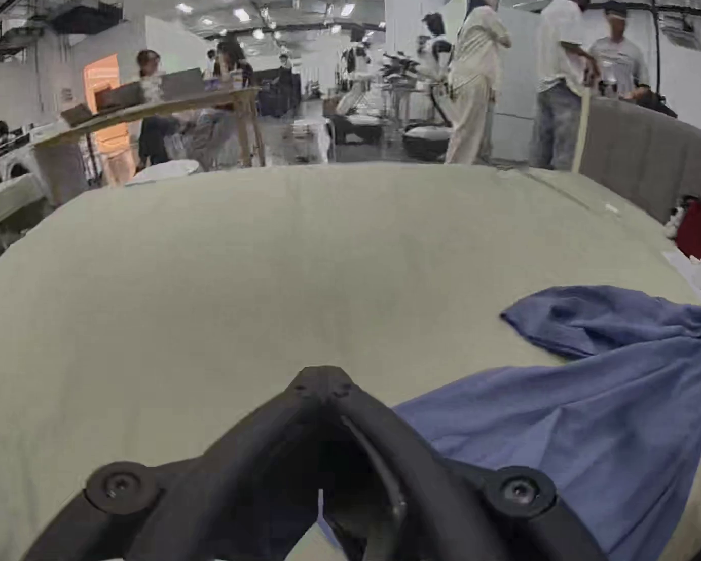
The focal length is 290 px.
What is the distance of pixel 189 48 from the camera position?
16.524ft

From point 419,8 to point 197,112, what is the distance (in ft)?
15.522

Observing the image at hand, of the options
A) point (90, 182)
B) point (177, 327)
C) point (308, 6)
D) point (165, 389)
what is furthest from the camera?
point (308, 6)

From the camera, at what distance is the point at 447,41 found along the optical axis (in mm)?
1936

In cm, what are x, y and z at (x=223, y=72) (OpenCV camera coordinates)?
(-91.6, -153.4, 161.2)

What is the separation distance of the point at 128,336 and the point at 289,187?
0.491 meters

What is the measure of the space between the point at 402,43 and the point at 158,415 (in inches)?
238.44

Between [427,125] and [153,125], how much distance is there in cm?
257.9

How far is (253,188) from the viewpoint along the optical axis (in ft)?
2.113

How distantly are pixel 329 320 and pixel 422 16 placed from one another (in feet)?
19.978

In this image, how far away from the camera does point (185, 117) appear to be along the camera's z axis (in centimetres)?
204.1

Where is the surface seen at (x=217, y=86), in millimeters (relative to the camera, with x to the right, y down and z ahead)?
(-791, -1168, 1353)

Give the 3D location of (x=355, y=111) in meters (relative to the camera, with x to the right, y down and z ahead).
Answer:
(0.107, -2.155, 3.276)

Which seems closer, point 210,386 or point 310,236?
point 210,386

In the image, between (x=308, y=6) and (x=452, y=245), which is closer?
(x=452, y=245)

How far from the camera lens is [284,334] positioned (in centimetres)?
29.1

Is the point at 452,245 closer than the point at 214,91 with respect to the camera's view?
Yes

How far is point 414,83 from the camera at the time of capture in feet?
9.551

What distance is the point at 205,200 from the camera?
1.927ft

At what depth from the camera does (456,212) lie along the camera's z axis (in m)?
0.544

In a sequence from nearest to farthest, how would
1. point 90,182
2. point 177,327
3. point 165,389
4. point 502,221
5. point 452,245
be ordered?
point 165,389, point 177,327, point 452,245, point 502,221, point 90,182

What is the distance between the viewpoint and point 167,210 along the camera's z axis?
1.800ft

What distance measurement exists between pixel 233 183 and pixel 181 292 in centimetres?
44.7
